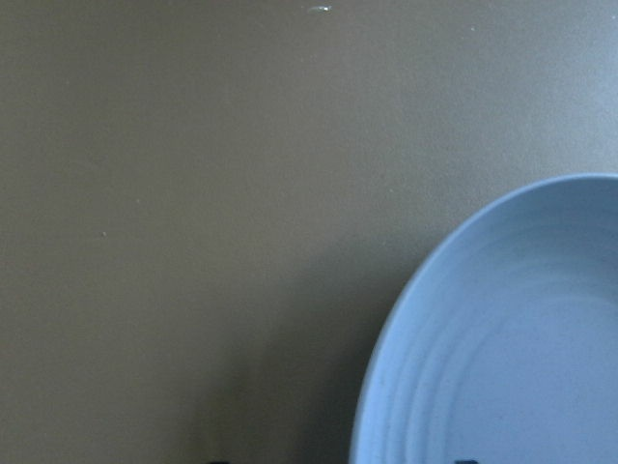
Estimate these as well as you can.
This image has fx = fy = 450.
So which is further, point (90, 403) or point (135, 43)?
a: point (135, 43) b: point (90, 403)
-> a
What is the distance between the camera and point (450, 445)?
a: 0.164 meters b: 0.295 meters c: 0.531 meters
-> a
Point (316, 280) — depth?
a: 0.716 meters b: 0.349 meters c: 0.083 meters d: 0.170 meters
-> d
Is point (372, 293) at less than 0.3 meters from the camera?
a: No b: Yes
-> b
